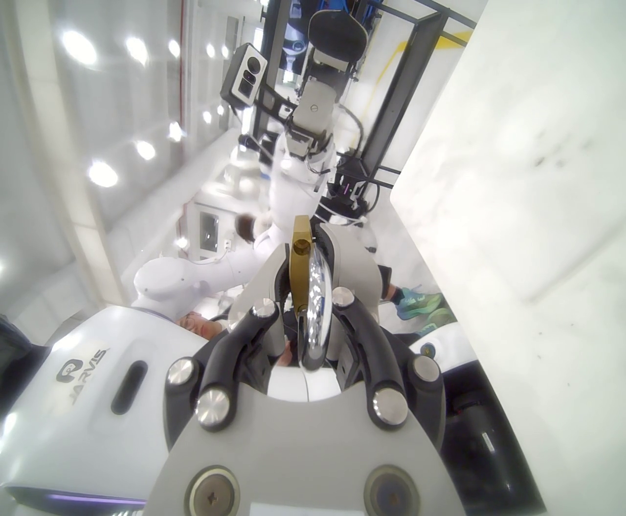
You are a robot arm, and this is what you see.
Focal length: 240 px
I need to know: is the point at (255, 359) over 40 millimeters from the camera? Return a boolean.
True

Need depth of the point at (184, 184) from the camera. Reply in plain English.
The point at (184, 184) lies at roughly 4514 millimeters from the camera.

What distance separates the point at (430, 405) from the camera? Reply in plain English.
In this image, the depth of the point at (430, 405) is roughly 63 millimeters.

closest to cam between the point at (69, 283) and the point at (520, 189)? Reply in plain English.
Between the point at (69, 283) and the point at (520, 189), the one that comes first in depth is the point at (520, 189).

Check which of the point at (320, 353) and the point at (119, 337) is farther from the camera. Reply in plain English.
Between the point at (320, 353) and the point at (119, 337), the greater distance from the camera belongs to the point at (119, 337).

